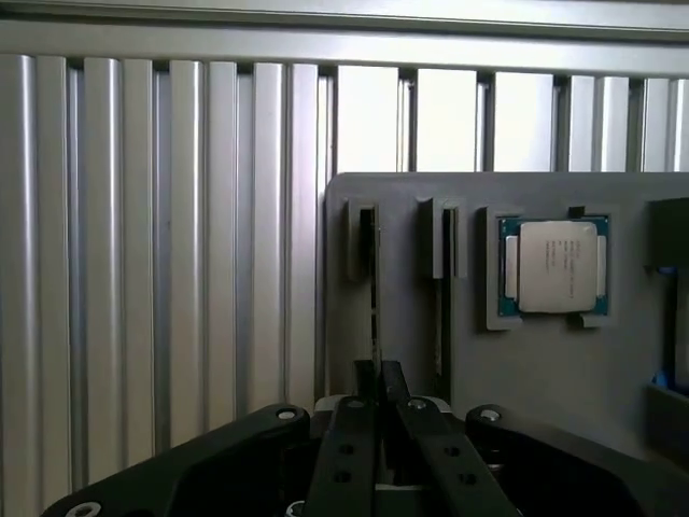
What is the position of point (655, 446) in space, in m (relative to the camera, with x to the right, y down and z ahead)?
(0.153, 0.090, 0.206)

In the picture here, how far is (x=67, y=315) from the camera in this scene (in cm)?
20.2

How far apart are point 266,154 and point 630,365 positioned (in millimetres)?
209

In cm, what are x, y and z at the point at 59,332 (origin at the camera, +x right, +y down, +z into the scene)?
(-13.7, 3.3, 20.2)

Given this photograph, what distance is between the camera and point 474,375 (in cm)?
20.6

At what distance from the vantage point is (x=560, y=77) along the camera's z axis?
8.52 inches

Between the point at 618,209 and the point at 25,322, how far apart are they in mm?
289

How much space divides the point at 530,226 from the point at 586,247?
0.092ft

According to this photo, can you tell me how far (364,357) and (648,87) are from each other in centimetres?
20.2

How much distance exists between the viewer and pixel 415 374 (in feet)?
0.669

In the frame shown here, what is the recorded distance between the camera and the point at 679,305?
0.202m

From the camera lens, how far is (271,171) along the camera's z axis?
20.7 centimetres

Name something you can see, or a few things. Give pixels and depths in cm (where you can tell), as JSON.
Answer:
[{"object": "ram", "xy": [375, 291]}, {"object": "square silver chip", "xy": [557, 265], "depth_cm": 19.2}, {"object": "holder", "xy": [538, 366], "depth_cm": 20.7}, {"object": "slatted metal table", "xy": [162, 269], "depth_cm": 20.6}]

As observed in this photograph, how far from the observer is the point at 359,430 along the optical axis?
0.099 metres

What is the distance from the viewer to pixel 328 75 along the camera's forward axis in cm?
21.0
